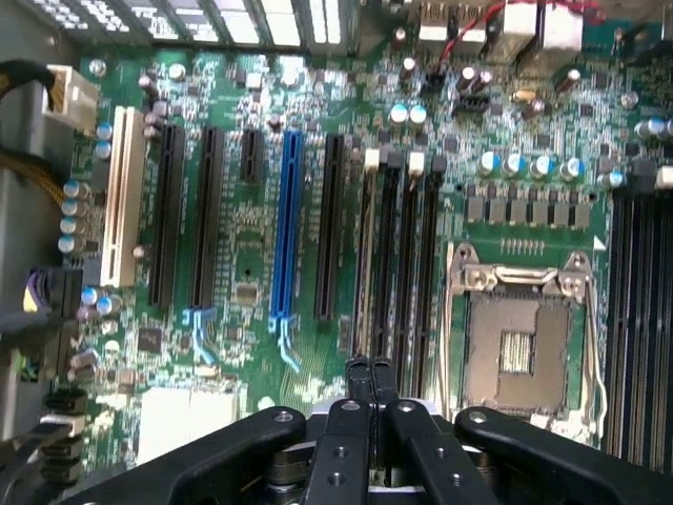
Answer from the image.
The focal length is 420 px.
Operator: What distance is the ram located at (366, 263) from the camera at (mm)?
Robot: roughly 203 mm
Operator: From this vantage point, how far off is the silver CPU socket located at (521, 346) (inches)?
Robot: roughly 7.9 in
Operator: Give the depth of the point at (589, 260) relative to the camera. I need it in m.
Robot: roughly 0.202 m
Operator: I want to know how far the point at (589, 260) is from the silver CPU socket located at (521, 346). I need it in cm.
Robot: roughly 5.4 cm
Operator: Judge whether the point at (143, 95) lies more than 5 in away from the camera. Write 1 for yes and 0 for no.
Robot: 1
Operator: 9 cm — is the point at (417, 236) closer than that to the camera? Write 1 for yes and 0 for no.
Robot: 0
